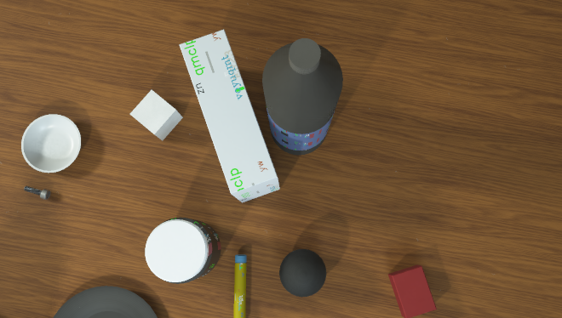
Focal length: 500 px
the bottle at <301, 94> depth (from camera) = 20.2 in
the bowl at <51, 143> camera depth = 30.6 in
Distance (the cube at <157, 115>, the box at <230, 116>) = 6.3 in
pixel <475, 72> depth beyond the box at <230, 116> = 6.3 in
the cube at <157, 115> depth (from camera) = 29.0 in
